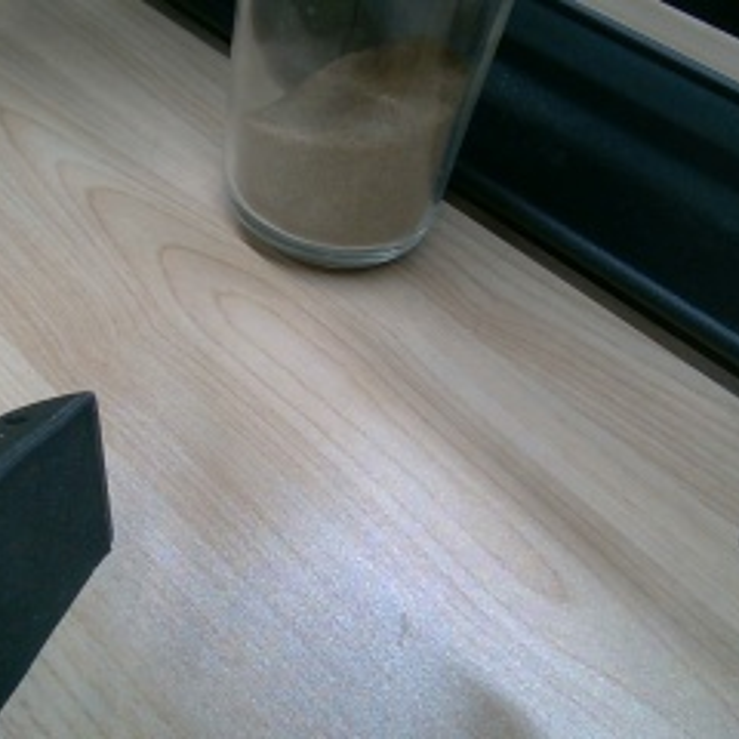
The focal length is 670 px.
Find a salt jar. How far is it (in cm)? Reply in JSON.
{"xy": [358, 69], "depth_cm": 14.0}
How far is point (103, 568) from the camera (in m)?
0.11
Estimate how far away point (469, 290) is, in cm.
19.1
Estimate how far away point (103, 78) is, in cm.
22.2
